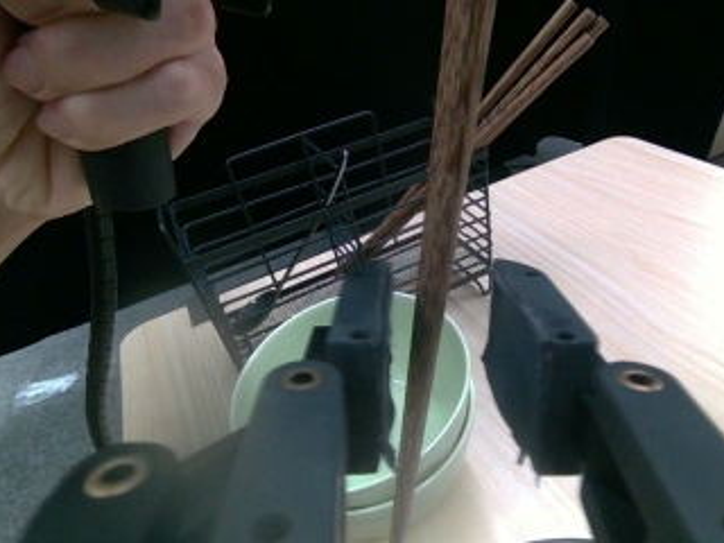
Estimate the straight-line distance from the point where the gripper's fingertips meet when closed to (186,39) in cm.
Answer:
9.5

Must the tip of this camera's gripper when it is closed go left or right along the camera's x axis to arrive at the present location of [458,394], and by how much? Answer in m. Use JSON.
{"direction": "right", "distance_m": 0.032}

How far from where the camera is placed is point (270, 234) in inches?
11.28

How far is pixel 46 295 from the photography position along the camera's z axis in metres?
1.287

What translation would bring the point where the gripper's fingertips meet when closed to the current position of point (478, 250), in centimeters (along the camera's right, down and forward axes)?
(7.7, -2.3, 27.8)

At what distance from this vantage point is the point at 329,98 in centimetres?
111.3

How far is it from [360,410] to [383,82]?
1.147 m

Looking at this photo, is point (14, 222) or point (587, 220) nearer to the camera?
point (14, 222)

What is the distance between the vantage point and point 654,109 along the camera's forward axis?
4.209 ft

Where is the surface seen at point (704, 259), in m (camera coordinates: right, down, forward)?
(0.278, -0.010, 0.377)

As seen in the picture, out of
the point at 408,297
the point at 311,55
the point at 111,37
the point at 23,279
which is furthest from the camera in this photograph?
the point at 23,279

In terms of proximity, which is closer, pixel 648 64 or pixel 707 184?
pixel 707 184

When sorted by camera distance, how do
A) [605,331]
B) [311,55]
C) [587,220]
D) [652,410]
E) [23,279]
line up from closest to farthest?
1. [652,410]
2. [605,331]
3. [587,220]
4. [311,55]
5. [23,279]

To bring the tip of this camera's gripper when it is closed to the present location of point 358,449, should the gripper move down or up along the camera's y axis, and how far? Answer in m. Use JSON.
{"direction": "down", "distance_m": 0.023}

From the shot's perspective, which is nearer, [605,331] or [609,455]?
[609,455]

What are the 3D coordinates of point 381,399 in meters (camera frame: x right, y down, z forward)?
(0.003, 0.020, 0.077)

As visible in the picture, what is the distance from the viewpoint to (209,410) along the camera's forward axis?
36.0 cm

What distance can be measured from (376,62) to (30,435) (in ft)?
4.099

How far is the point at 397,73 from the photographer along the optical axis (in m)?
1.124

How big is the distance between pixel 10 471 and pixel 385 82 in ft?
4.156

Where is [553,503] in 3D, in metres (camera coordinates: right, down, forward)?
(0.102, 0.124, 0.255)

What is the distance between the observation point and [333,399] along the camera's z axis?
0.217 feet

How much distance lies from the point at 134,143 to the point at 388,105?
108.8 cm

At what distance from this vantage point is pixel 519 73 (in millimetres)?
285

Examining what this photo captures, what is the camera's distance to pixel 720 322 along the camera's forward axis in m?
0.324

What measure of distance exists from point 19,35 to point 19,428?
150.1 cm

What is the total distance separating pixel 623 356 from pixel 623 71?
1300mm
